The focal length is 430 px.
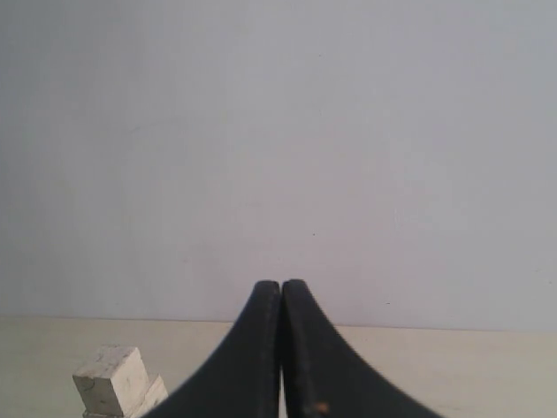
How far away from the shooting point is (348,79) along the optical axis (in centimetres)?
54.5

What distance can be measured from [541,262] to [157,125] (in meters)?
0.561

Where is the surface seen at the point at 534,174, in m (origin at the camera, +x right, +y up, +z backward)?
(0.308, 0.042, -0.531)

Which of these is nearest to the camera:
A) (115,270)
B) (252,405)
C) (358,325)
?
(252,405)

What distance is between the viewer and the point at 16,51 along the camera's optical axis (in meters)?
0.666

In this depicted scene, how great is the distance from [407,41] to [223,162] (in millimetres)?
298

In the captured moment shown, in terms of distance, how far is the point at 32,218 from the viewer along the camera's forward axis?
31.61 inches

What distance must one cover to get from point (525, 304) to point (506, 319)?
0.035m

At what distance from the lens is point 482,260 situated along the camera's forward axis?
59.4 centimetres

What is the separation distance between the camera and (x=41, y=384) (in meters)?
0.719

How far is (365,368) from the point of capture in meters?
0.077

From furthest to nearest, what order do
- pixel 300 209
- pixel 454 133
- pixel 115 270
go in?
pixel 115 270 > pixel 300 209 > pixel 454 133

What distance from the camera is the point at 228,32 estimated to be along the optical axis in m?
0.562

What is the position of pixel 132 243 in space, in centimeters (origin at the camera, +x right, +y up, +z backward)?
(-25.4, -6.0, -76.0)

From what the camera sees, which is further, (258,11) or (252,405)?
(258,11)

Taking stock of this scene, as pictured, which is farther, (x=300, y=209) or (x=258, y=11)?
(x=300, y=209)

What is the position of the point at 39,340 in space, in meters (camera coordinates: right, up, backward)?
(-0.450, -0.247, -0.836)

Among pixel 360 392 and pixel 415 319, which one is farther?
pixel 415 319

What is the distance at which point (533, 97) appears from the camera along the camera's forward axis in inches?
19.57

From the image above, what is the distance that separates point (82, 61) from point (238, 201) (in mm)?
310

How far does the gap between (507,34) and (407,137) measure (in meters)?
0.154

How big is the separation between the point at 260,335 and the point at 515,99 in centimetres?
52.1

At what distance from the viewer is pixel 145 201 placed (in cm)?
71.5
